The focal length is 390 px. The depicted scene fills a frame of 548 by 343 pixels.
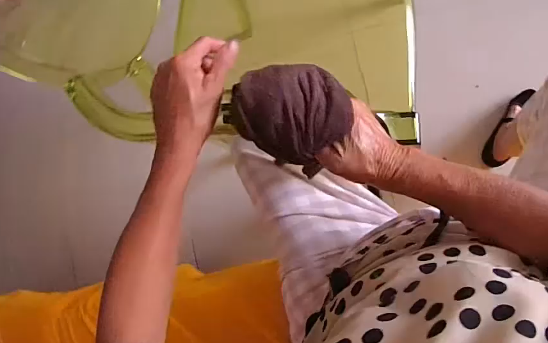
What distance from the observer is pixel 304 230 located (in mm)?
538

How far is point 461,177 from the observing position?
0.340 m

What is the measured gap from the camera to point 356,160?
1.171 feet

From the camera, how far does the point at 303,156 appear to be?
363 mm

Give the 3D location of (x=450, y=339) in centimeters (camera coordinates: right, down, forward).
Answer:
(10.4, 10.6, 20.9)

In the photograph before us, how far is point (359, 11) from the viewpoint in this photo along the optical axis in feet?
3.551

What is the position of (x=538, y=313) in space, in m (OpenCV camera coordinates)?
(0.165, 0.096, 0.199)

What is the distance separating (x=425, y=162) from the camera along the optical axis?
1.185 feet

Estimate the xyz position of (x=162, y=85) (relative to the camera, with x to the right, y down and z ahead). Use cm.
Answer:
(-11.3, -8.3, 37.6)

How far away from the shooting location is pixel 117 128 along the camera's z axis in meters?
0.464

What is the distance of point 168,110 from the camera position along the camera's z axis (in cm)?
36.9

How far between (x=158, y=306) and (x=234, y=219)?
90.7cm

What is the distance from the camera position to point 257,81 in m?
0.358
